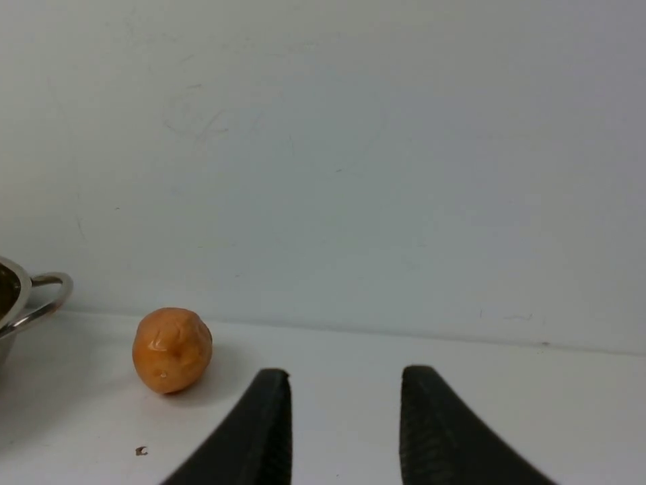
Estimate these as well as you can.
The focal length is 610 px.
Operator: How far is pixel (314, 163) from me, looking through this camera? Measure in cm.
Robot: ~55.6 cm
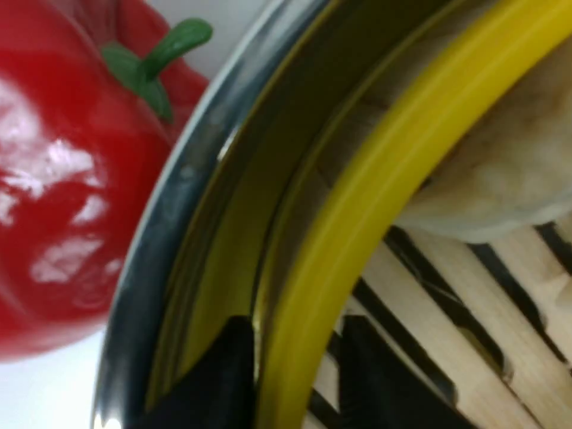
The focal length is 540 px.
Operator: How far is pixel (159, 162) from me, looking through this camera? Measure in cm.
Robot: ~9.9 cm
